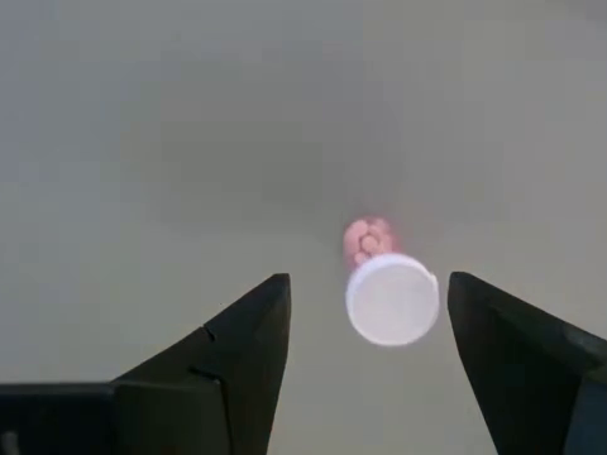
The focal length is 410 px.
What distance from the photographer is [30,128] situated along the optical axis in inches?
6.27

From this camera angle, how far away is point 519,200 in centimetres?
15.4

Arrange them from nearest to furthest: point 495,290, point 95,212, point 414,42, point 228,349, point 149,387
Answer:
point 149,387 → point 228,349 → point 495,290 → point 414,42 → point 95,212

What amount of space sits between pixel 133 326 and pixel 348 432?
0.104 metres

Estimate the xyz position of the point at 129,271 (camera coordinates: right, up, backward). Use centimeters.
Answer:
(-6.9, -1.7, -17.0)

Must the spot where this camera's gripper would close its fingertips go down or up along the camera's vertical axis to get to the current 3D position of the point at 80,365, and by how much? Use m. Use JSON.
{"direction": "down", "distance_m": 0.040}

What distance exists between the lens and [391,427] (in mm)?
180

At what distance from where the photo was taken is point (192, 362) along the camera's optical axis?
63 mm

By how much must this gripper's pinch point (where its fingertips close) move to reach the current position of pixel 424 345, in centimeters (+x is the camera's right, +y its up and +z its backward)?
(3.2, -3.2, -6.3)

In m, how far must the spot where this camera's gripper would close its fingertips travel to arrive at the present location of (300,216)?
0.061

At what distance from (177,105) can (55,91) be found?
4.5cm

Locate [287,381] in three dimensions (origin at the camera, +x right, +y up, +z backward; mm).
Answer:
(-6, -66, -177)

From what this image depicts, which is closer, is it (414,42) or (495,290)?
(495,290)

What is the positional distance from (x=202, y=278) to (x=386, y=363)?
85mm

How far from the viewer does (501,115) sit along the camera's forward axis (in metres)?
0.148

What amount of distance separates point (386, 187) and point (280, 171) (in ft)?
0.135

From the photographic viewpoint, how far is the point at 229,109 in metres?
0.153

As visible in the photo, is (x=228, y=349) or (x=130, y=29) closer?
(x=228, y=349)

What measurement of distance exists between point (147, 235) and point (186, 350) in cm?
11.0

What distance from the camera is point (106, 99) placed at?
0.508 feet

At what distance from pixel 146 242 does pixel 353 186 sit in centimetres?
8.4

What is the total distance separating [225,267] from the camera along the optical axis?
6.59 inches

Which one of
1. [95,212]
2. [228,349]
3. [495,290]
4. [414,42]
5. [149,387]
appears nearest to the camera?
[149,387]

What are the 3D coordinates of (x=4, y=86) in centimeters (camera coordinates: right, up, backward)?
(-10.8, 5.1, -15.6)

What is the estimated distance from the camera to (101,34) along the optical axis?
150mm

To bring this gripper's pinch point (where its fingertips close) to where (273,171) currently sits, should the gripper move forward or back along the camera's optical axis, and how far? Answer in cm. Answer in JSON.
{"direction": "forward", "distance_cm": 4.9}

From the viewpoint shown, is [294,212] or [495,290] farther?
[294,212]
